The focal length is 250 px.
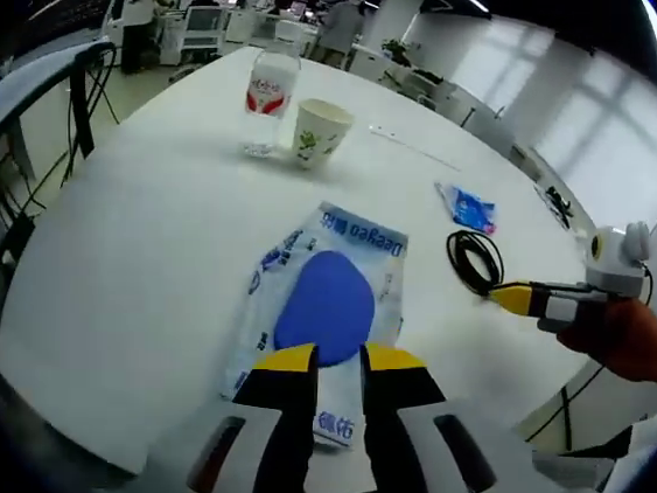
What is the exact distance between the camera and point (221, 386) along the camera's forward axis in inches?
5.67

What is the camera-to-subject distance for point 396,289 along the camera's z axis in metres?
0.235

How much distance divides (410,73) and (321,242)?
11.809 feet

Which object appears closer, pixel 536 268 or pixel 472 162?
pixel 536 268

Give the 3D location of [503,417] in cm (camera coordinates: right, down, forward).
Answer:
(20.7, 21.2, 18.7)

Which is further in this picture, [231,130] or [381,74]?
[381,74]

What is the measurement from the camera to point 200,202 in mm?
229

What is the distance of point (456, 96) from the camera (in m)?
2.694

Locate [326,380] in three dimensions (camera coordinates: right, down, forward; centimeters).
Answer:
(-0.3, 10.2, 16.9)

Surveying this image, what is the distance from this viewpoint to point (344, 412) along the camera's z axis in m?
0.155

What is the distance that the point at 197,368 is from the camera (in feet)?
0.475

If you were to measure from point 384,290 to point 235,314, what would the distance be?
0.138 metres

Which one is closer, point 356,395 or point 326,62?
point 356,395

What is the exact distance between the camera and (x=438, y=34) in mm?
3602

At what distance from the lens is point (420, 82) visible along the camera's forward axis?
2751 millimetres

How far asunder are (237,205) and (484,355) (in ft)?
1.102

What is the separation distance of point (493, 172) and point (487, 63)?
3.812 metres

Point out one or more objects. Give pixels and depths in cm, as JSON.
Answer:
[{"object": "white table", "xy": [133, 238], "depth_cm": 17.7}, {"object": "wipes pack", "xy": [327, 296], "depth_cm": 20.8}]
